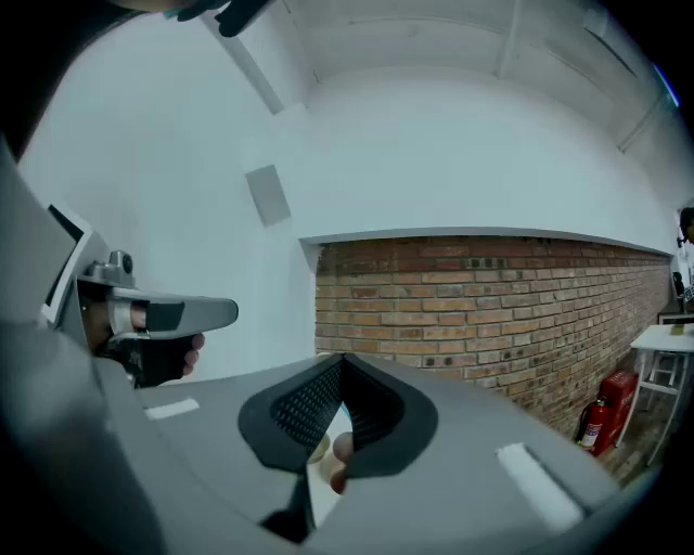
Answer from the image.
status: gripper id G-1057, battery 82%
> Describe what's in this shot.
A fisheye view from a gripper with black textured fingertips, in a white room with a long brick wall and a fire extinguisher and white table off to the right.
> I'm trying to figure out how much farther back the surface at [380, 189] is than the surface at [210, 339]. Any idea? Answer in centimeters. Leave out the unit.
16.9
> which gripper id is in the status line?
The gripper id is G-1057.
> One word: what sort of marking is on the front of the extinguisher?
label
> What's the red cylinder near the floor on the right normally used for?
It's for putting out small fires.
